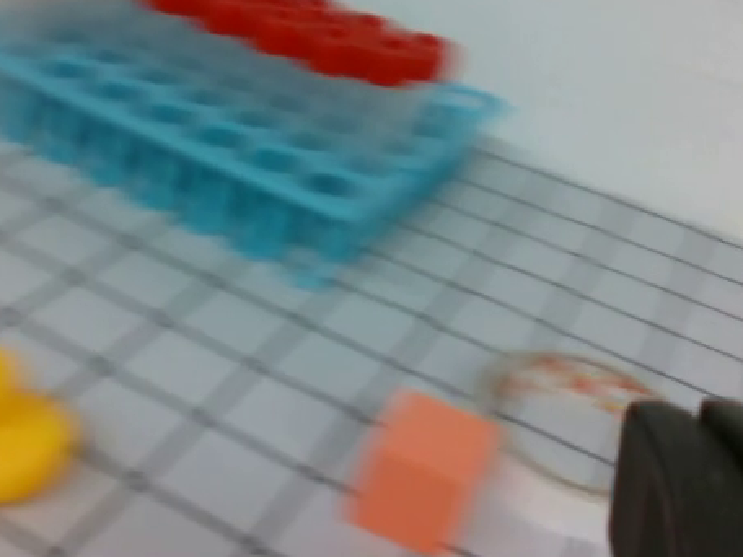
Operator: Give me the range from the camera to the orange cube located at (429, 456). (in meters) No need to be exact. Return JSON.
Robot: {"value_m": 0.31}
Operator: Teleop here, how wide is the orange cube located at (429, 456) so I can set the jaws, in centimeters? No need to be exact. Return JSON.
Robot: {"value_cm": 3}
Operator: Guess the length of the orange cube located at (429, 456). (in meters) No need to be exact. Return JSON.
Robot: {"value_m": 0.05}
